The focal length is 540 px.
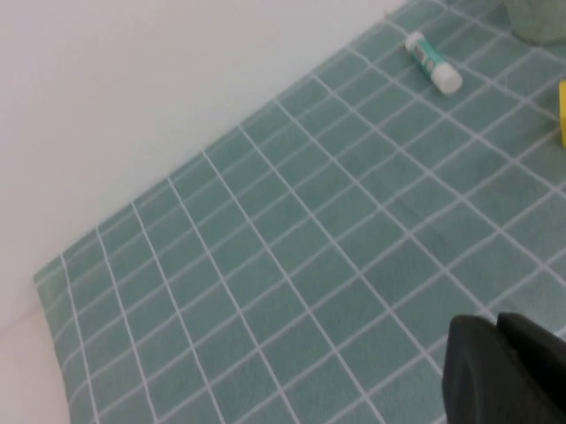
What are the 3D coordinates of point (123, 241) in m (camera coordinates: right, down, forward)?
(-0.173, 0.027, 0.581)

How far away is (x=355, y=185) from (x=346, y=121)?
8.8cm

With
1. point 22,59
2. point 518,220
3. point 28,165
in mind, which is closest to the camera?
point 518,220

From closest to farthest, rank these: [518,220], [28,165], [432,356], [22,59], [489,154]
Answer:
[432,356] < [518,220] < [489,154] < [22,59] < [28,165]

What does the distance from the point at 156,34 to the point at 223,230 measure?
19.7 centimetres

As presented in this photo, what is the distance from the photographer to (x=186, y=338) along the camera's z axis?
1.517 ft

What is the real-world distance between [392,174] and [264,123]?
0.601ft

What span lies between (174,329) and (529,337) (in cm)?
40.8

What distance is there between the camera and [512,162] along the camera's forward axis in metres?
0.42

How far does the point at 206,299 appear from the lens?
1.574ft

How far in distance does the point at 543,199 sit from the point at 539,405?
1.144ft

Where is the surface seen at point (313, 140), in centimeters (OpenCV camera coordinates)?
(2.9, -7.8, 54.2)

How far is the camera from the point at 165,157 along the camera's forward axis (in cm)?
60.0

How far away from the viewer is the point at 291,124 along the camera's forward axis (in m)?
0.57

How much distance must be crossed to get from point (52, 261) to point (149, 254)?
143mm

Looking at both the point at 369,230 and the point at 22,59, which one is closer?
the point at 369,230

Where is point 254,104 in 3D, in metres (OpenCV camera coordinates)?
(-0.034, -0.127, 0.608)

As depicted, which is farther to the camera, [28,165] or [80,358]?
[28,165]

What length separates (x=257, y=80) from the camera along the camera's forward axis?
592 mm

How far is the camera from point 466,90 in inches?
19.24

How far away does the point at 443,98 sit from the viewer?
0.50 m

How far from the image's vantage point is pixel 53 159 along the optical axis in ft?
1.79

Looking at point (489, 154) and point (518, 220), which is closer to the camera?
point (518, 220)
